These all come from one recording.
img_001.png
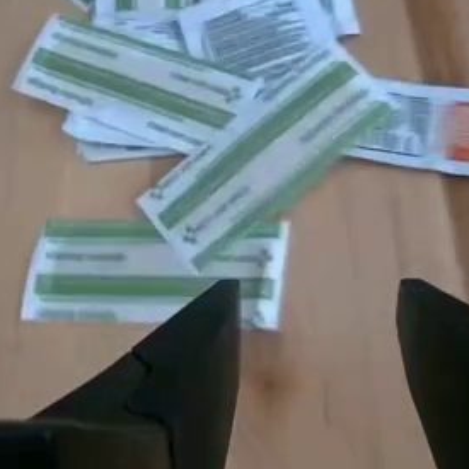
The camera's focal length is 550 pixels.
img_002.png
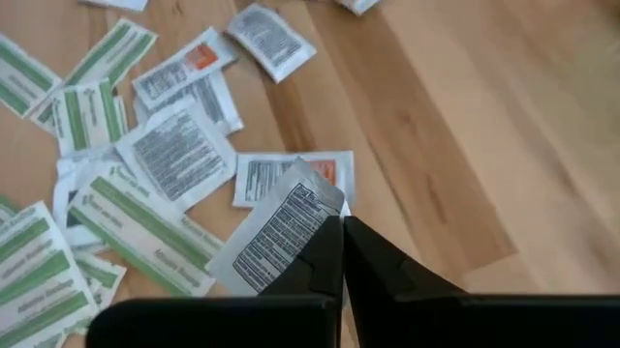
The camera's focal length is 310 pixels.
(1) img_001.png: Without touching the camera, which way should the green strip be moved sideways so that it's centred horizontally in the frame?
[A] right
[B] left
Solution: B
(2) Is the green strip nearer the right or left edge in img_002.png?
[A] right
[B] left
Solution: B
